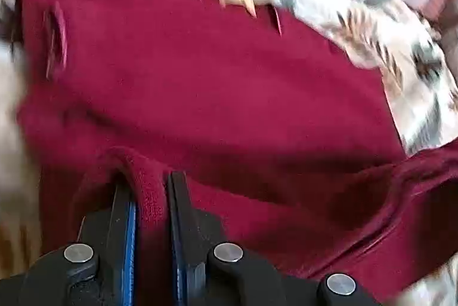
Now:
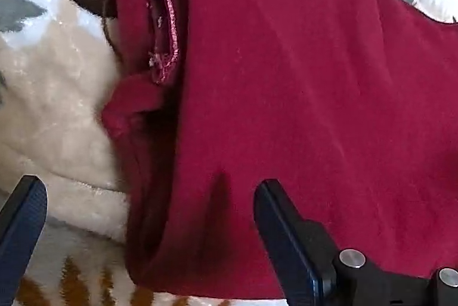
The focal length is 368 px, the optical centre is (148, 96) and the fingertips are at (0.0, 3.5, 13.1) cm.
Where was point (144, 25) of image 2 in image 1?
[43, 48]
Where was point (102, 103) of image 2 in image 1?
[15, 114]
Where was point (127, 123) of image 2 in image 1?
[35, 128]
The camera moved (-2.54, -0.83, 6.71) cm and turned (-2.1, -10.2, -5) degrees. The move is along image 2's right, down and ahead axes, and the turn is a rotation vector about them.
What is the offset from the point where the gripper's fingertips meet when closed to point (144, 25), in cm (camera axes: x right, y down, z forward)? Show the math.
Match in image 1: (43, 48)
Lens distortion: too large to triangulate
Estimated depth ≈ 18.1 cm
Right of the camera = (x - centre x) · depth / focal length = (144 - 148) · 18.1 / 368 = -0.2 cm
Down from the camera = (y - centre y) · depth / focal length = (25 - 96) · 18.1 / 368 = -3.5 cm
From the fingertips = (right, down, depth) - fingertips = (-0.2, -3.5, 18.1) - (0.0, 3.5, 13.1) = (-0.2, -7.0, 5.0) cm
Between the fingers? no
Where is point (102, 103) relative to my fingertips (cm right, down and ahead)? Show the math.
Match in image 1: (15, 114)
Lens distortion: too large to triangulate
Estimated depth ≈ 17.4 cm
Right of the camera = (x - centre x) · depth / focal length = (102 - 148) · 17.4 / 368 = -2.2 cm
Down from the camera = (y - centre y) · depth / focal length = (103 - 96) · 17.4 / 368 = 0.3 cm
From the fingertips = (right, down, depth) - fingertips = (-2.2, 0.3, 17.4) - (0.0, 3.5, 13.1) = (-2.2, -3.2, 4.3) cm
Between the fingers? no
